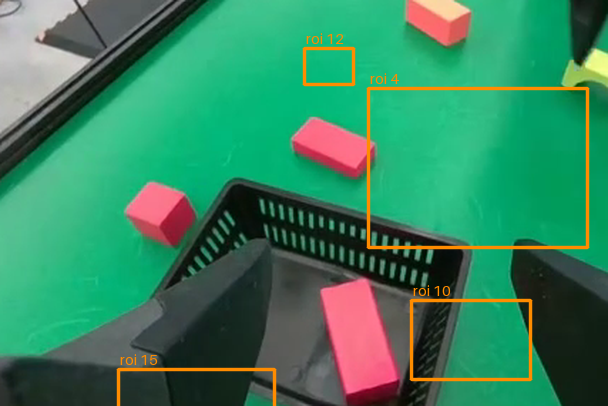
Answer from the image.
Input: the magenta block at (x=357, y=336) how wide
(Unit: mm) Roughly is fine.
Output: Probably around 32 millimetres.
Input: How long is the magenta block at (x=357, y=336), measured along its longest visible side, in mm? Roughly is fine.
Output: 71 millimetres end to end.
